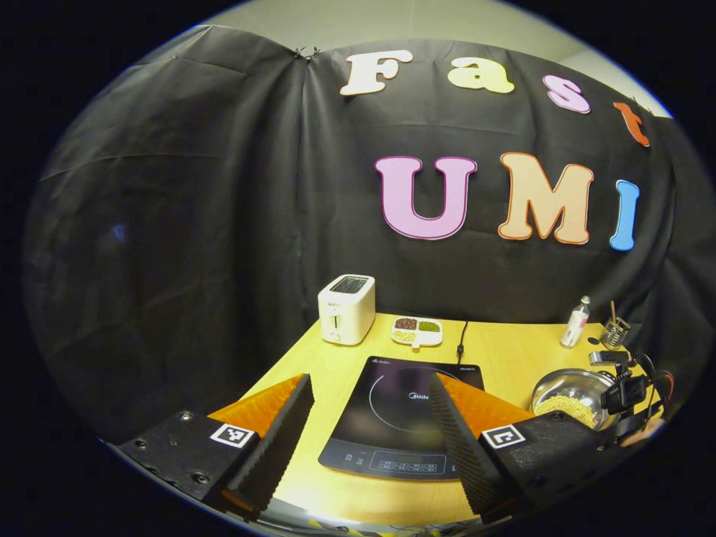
<question>Distance from camera to the surface at (371,145): does it exceed 0.34 m? Return a boolean.</question>
<answer>True</answer>
<question>Distance from camera to the surface at (358,286): does it exceed 0.5 m? Return a boolean.</question>
<answer>True</answer>
<question>Find the real distance, not the image one, between the surface at (371,145) and the surface at (482,271).</question>
<answer>0.587 m.</answer>
<question>Report the depth value at the surface at (298,242).</question>
<answer>0.868 m.</answer>
<question>I need to know which of the surface at (482,271) and the surface at (212,316) is farther from the camera.</question>
<answer>The surface at (482,271).</answer>
<question>How far does the surface at (518,142) lie from the point of view of this shot?</question>
<answer>0.509 m.</answer>
<question>Report the depth value at the surface at (527,155).</question>
<answer>0.502 m.</answer>
